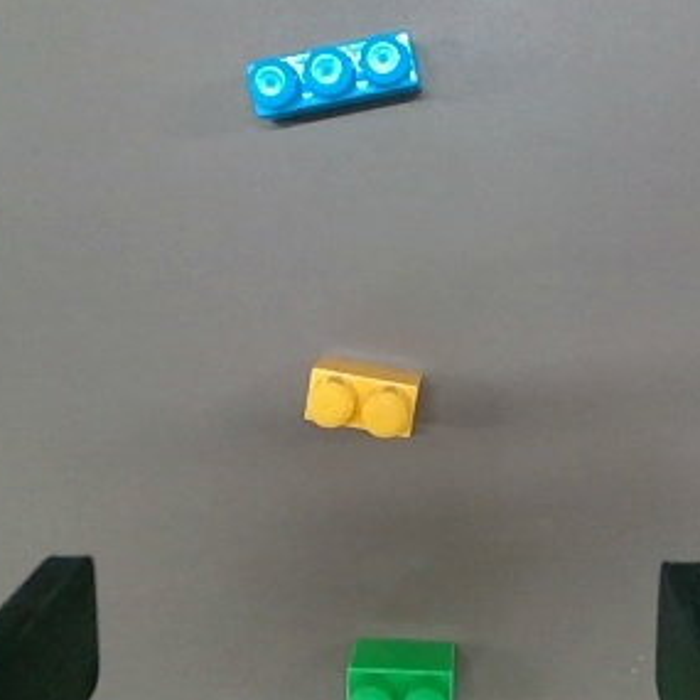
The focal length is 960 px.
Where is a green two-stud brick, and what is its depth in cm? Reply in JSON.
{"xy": [399, 679], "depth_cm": 55.5}
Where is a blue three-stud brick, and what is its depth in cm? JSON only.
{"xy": [372, 70], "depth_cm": 53.4}
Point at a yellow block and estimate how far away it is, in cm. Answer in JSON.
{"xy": [367, 396], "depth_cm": 54.8}
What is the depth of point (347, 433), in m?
0.59
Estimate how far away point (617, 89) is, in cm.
57.3
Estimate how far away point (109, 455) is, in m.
0.59
